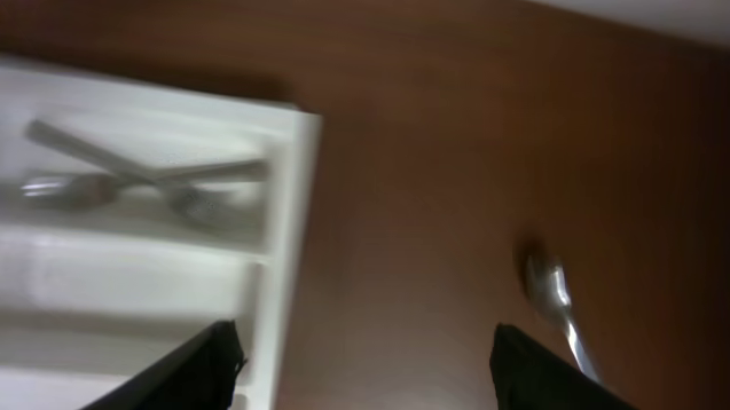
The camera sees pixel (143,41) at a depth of 0.326 m.
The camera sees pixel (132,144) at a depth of 0.319 m.
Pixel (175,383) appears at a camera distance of 0.065 m.
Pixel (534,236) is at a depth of 0.367 m.
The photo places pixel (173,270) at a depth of 0.320 m.
